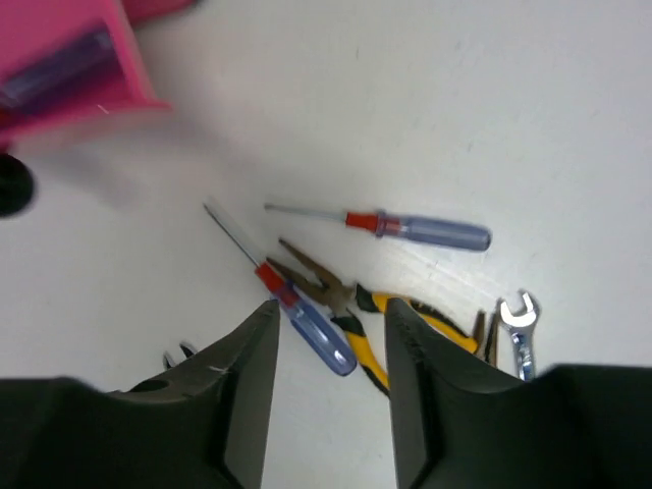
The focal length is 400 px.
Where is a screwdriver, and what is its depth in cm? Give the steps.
Position in the image: (333, 350)
Opposite edges: (205, 203), (352, 371)
Size in pixels = √((352 - 205)² + (371 - 203)²) = 223 px
Actual size ≈ 17.0 cm
Distance = focal length · actual size / size in pixels = 400 · 17.0 / 223 = 30.5 cm
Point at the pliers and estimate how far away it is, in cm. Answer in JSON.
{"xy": [331, 294], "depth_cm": 30.2}
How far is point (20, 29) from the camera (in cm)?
18.8
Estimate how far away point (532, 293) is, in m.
0.298
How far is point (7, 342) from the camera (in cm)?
32.4
